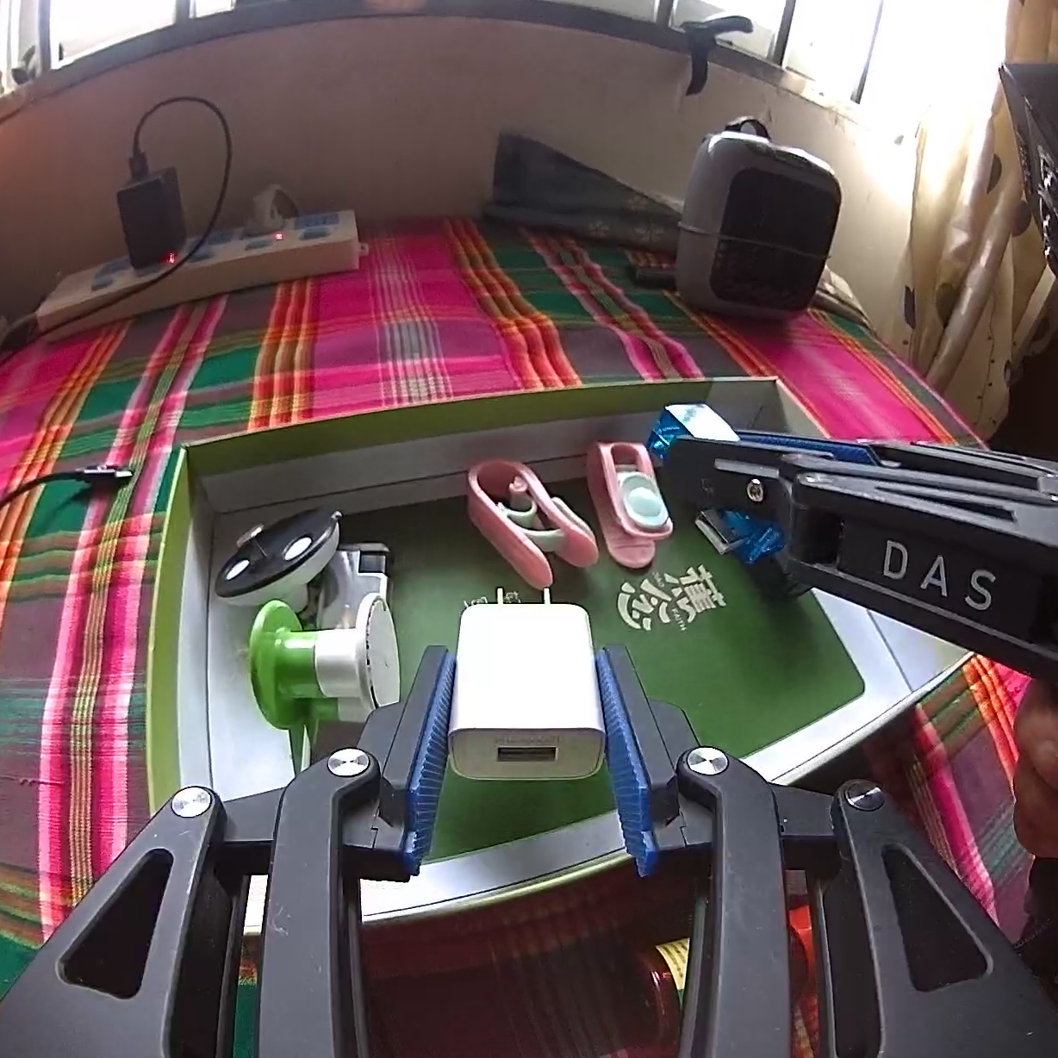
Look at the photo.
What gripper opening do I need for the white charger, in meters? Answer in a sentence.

It measures about 0.030 meters.

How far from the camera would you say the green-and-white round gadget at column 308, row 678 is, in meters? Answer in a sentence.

It's roughly 0.116 meters from the lens.

